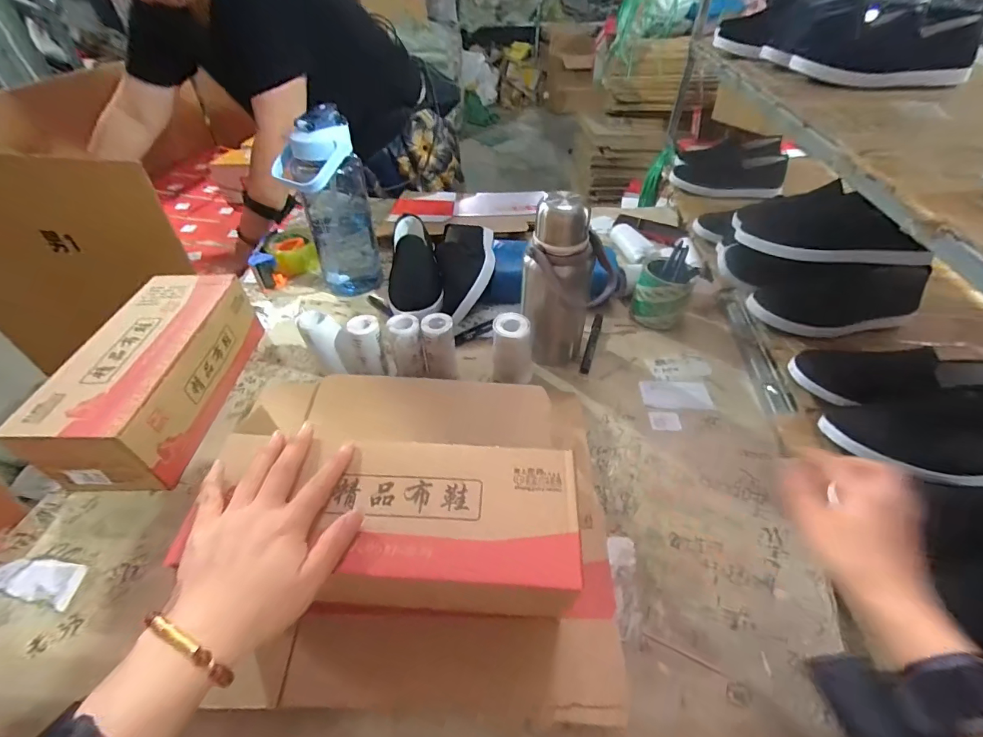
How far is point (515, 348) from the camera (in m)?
0.57
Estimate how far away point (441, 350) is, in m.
0.58
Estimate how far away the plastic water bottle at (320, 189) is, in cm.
71.6
